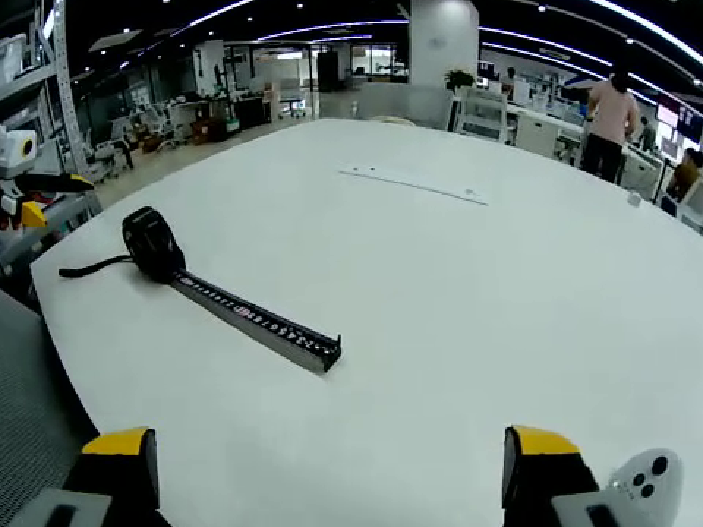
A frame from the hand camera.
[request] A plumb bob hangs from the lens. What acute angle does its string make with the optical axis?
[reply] roughly 54°
